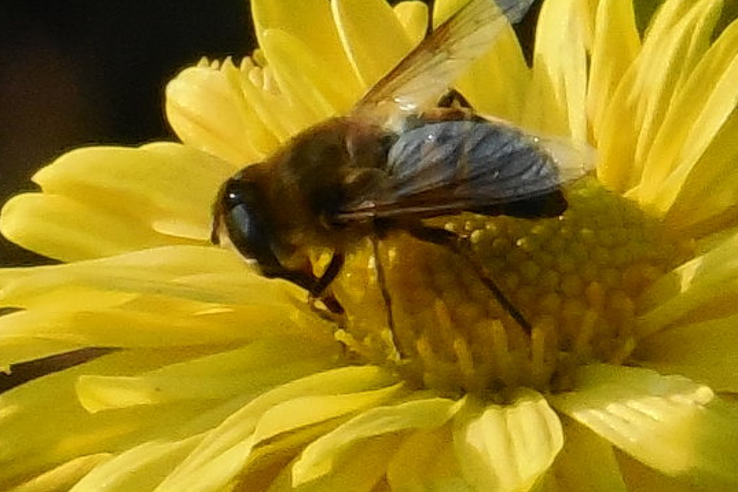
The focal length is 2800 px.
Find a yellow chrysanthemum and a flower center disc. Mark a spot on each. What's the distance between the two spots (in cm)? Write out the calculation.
Yellow chrysanthemum: at (467, 392), depth ≈ 11.2 cm
Flower center disc: at (527, 272), depth ≈ 11.4 cm
Difference in the image plane ≈ 0.5 cm
Depth difference = 11.4 - 11.2 = 0.2 cm
Distance = √(difference in the image plane² + depth difference²) = √(0.5² + 0.2²) = 0.5 cm
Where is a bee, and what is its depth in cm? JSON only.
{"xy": [400, 162], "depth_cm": 11.5}
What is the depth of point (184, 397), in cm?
10.6
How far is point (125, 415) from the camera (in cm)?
10.7
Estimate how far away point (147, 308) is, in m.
0.111
